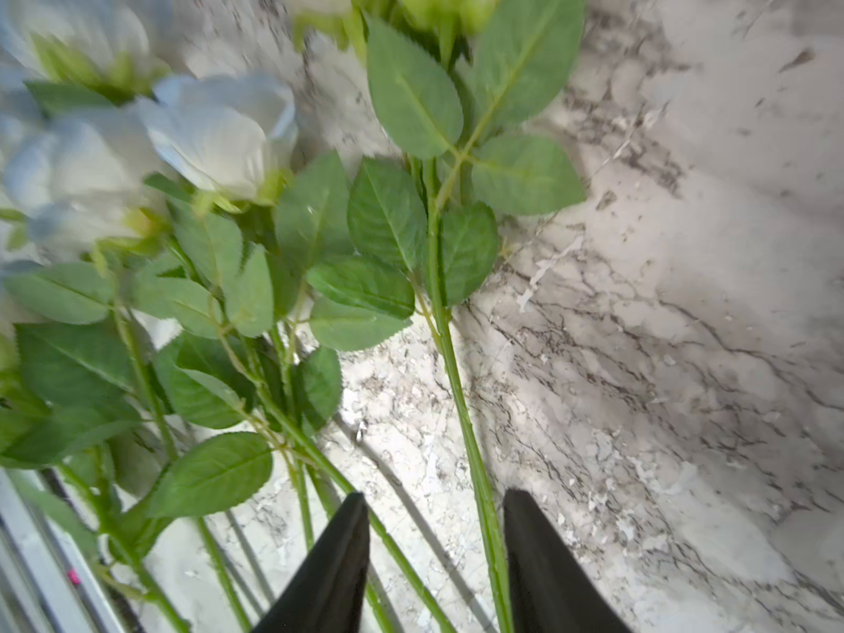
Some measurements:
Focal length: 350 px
the broad green leaf at (223, 471), width
(Unit: inches) -> approx. 1.3 in
From this vantage point, how far off is the pale blue-white bloom at (220, 124) (inches)? -> approx. 5.8 in
